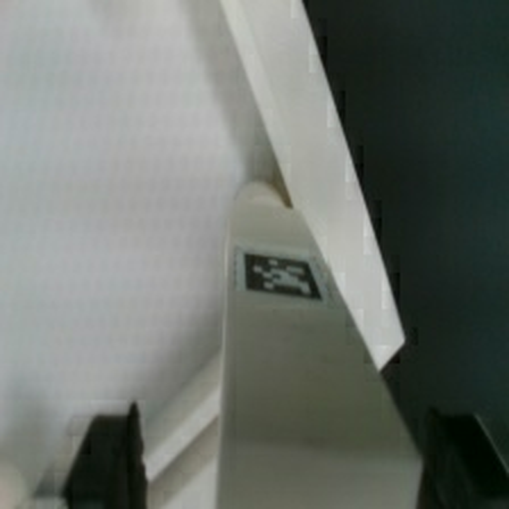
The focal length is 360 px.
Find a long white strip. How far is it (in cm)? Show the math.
Pixel: (273, 42)
Opposite edges: (288, 188), (351, 167)
Span in the image = √((351 − 288)² + (188 − 167)²) = 66 px
Physical span ≈ 2.7 cm
Distance from the camera = focal length × physical span ÷ span in the image = 360 × 2.7 ÷ 66 = 14.7 cm
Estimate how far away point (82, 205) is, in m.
0.174
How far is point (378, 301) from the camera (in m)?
0.161
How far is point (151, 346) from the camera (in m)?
0.186
